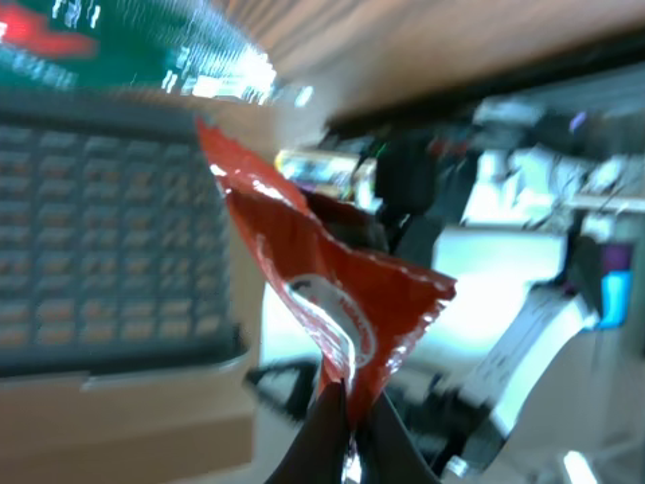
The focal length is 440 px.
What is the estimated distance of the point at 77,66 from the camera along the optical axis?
185 mm

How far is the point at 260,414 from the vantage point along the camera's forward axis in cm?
107.2

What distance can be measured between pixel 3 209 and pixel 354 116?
1.082 ft

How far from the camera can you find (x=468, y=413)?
463 millimetres

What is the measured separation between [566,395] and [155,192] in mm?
3370

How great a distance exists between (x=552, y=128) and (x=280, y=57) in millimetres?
186

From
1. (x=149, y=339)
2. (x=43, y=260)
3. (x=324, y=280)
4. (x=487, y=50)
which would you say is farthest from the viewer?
(x=149, y=339)

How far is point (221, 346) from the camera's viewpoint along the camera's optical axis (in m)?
0.496

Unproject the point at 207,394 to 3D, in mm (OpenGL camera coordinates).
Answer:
(-256, -343, -1002)

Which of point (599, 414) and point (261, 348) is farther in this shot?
point (599, 414)

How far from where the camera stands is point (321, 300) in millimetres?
86

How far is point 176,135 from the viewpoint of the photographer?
1.536 ft

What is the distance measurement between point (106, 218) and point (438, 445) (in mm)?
407

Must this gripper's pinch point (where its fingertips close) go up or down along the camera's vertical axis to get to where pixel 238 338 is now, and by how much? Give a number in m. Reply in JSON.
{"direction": "down", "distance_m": 0.077}

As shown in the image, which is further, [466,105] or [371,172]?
[371,172]

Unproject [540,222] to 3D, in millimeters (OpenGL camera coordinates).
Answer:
(243, 22, -466)

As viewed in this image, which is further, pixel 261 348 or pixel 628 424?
pixel 628 424

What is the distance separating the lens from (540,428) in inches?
117.76

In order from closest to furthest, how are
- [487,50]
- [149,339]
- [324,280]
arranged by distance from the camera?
[324,280]
[487,50]
[149,339]

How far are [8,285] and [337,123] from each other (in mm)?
345

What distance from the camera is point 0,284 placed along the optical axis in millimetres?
412

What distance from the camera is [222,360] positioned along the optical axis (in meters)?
0.488

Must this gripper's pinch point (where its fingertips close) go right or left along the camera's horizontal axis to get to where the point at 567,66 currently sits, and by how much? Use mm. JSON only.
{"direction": "right", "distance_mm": 118}

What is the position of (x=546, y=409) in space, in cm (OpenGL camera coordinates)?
(158.8, -118.7, -296.5)

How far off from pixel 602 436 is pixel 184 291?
3.807m

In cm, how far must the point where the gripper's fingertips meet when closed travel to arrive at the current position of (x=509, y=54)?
20.9

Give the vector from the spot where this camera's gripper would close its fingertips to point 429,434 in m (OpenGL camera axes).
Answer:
(0.102, -0.161, -0.339)
